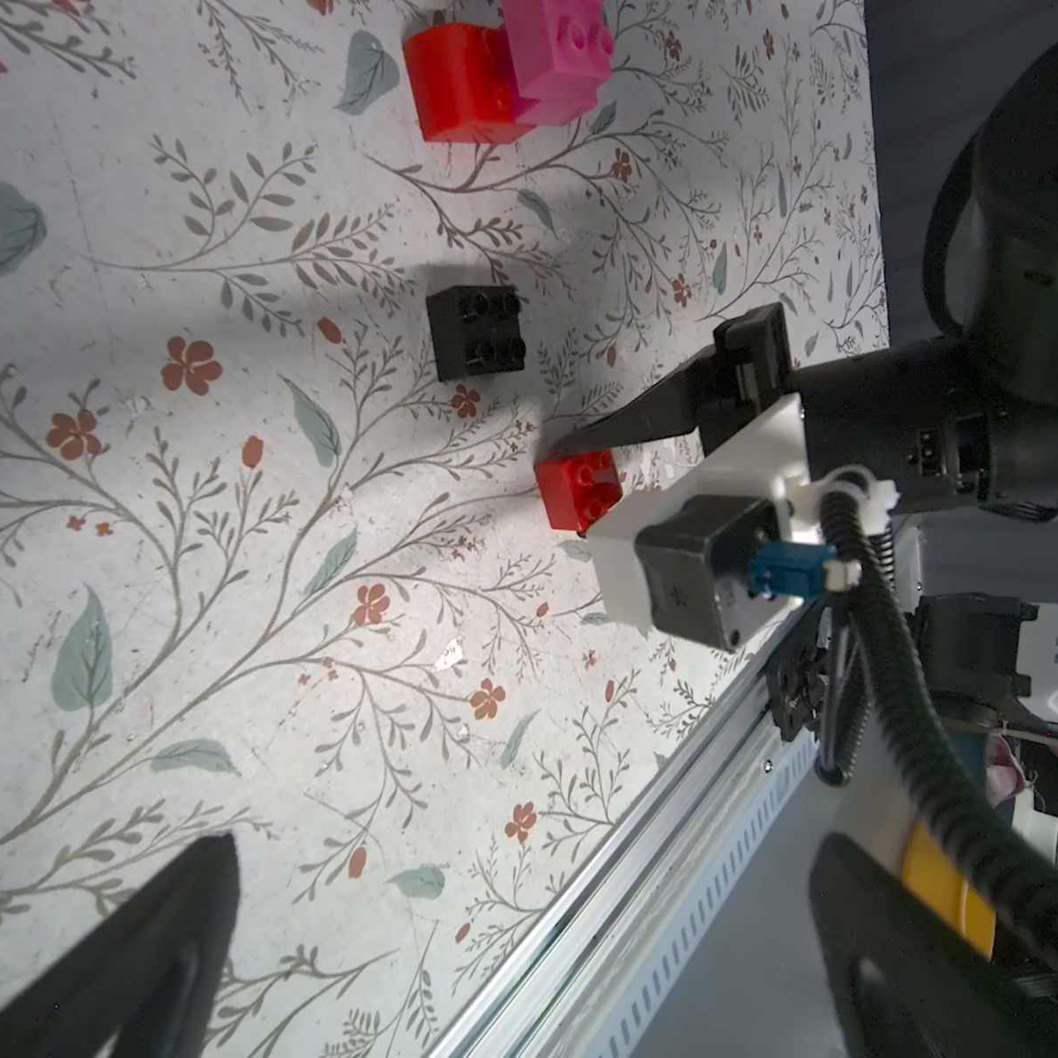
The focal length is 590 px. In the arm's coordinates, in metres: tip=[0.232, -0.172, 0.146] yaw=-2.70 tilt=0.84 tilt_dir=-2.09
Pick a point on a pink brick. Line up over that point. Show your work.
Pink brick: at (566, 56)
Going straight down, the gripper lands at: (238, 686)
Error right in the image ≈ 0.091 m
Error up in the image ≈ 0.200 m
Image right, in the arm's axes = (cos(yaw), sin(yaw)) = (cos(-2.70), sin(-2.70)) = (-0.904, -0.427)
Image up, in the arm's axes = (-sin(yaw), cos(yaw)) = (0.427, -0.904)
Move = error right · image right + error up · image up = 0.091 · (-0.904, -0.427) + 0.200 · (0.427, -0.904) = (0.003, -0.220) m
Target = tip + move = (0.232, -0.172) + (0.003, -0.220) = (0.235, -0.392) m
Distance to move = √(0.003² + (-0.220)²) = 0.220 m
Lined up already (within 0.02 m)? 0.220 ≥ 0.02, so no
